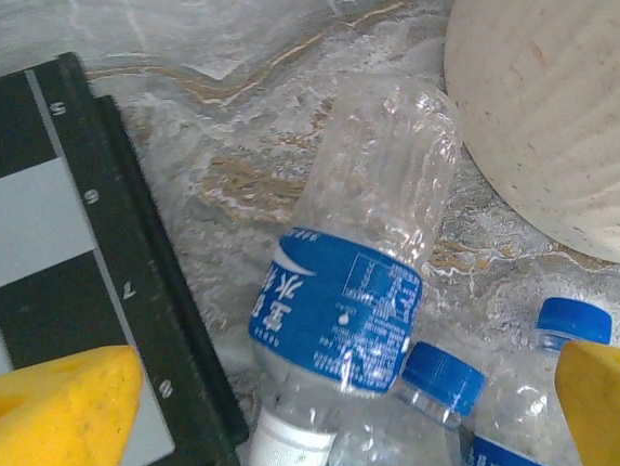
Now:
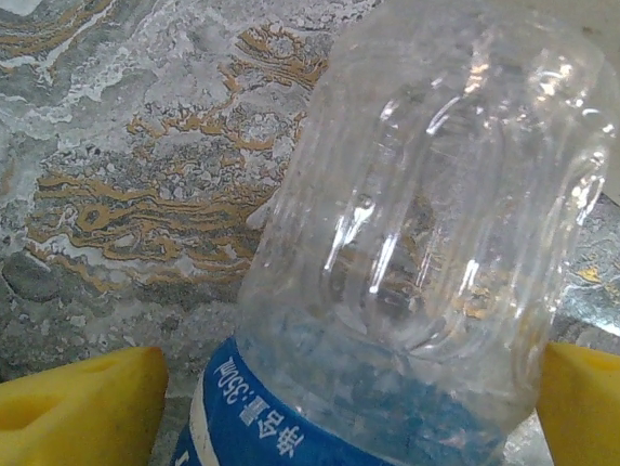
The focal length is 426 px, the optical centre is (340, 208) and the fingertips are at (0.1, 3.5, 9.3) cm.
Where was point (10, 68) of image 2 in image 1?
[207, 103]
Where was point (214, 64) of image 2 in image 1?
[308, 113]
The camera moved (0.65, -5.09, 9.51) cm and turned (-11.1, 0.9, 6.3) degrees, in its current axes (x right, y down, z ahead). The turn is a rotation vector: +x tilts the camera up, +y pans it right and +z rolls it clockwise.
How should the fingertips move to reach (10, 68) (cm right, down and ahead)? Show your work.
Same point in image 1: (207, 103)
Lens distortion: small
Corrected for the turn = (207, 103) rotated by (11.1, -0.9, -6.3) degrees = (174, 26)
Disparity in x = 174 - 10 = 164 px
Pixels from centre = 174 - 340 = -166 px
Depth = (focal length * move right - pixels from centre * move ahead) / disparity = (426 * 0.65 - (-166) * 9.51) / 164 = (276.9 - (-1578.66)) / 164 = 1855.56 / 164 = 11.3 cm
Right of the camera ≈ -8.9 cm
Down from the camera ≈ -3.8 cm
Offset = (right, down, depth) - fingertips = (-8.9, -3.8, 11.3) - (0.1, 3.5, 9.3) = (-9.0, -7.3, 2.0) cm
Is that point where the fingertips would close? no
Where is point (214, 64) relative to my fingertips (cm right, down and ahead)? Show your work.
Same point in image 1: (308, 113)
Lens distortion: small
Corrected for the turn = (308, 113) rotated by (11.1, -0.9, -6.3) degrees = (283, 26)
Disparity in x = 283 - 214 = 69 px
Pixels from centre = 283 - 340 = -57 px
Depth = (focal length * move right - pixels from centre * move ahead) / disparity = (426 * 0.65 - (-57) * 9.51) / 69 = (276.9 - (-542.07)) / 69 = 818.97 / 69 = 11.9 cm
Right of the camera = (x - centre x) * depth / focal length = (214 - 340) * 11.9 / 426 = -3.5 cm
Down from the camera = (y - centre y) * depth / focal length = (64 - 208) * 11.9 / 426 = -4.0 cm
Offset = (right, down, depth) - fingertips = (-3.5, -4.0, 11.9) - (0.1, 3.5, 9.3) = (-3.6, -7.5, 2.6) cm
Is that point where the fingertips would close? no
